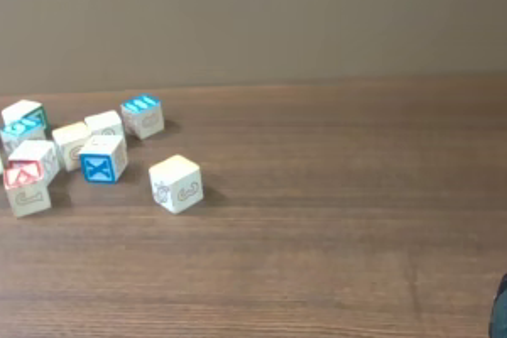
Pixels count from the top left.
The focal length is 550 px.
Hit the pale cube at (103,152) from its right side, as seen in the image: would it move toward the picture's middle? no
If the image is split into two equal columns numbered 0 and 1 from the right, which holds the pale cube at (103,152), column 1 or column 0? column 1
